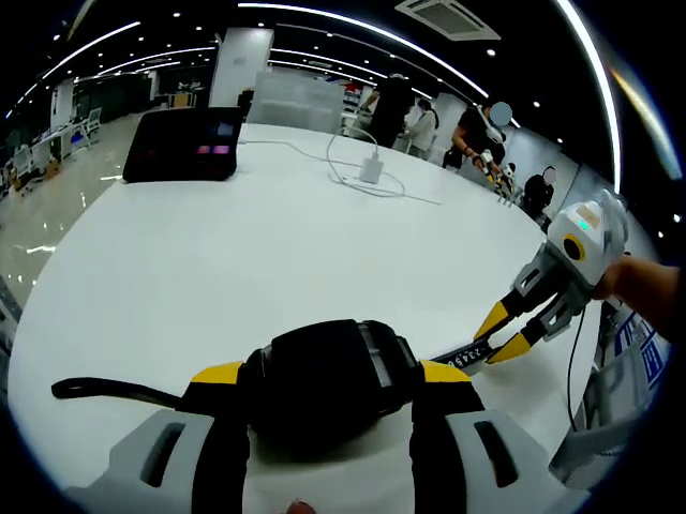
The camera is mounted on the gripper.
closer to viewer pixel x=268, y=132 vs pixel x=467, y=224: pixel x=467, y=224
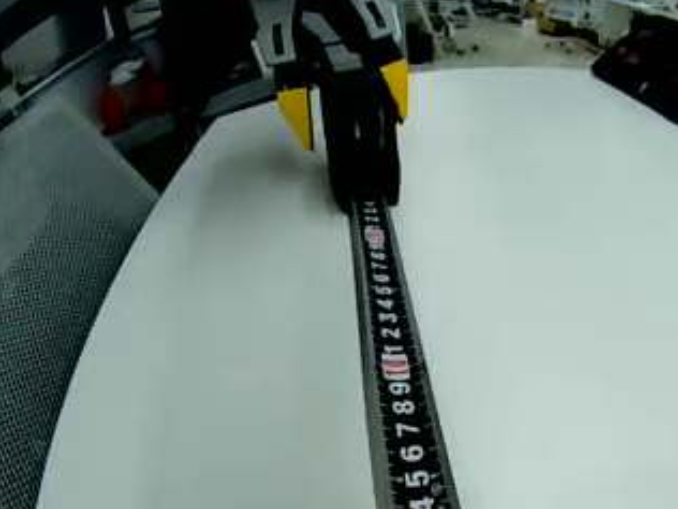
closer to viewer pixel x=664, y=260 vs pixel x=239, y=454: pixel x=239, y=454
